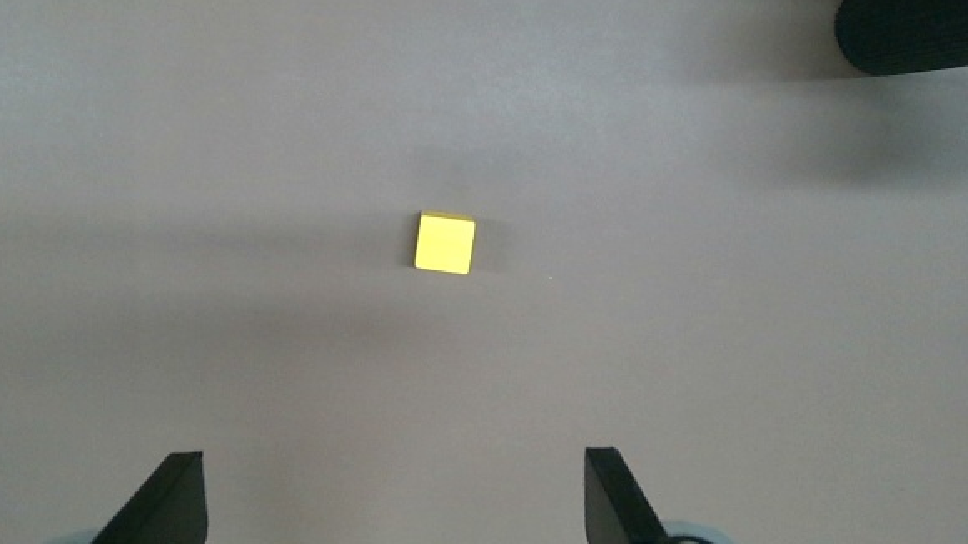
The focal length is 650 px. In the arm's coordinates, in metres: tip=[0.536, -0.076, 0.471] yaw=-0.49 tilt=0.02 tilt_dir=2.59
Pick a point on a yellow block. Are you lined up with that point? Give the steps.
Yellow block: pixel (444, 244)
Going straight down, the gripper lands at: (432, 238)
Offset right in the picture ≈ 0.011 m
Offset up in the picture ≈ -0.006 m
Picture right, in the arm's axes = (cos(yaw), sin(yaw)) = (cos(-0.49), sin(-0.49)) = (0.882, -0.471)
Picture up, in the arm's axes = (-sin(yaw), cos(yaw)) = (0.471, 0.882)
Move = offset right × picture right + offset up × picture up = 0.011 × (0.882, -0.471) + (-0.006) × (0.471, 0.882) = (0.007, -0.010) m
Goal = tip + move = (0.536, -0.076) + (0.007, -0.010) = (0.543, -0.086) m
Distance to move = √(0.007² + (-0.010)²) = 0.012 m
Lined up (within 0.02 m)? 0.012 < 0.02, so yes
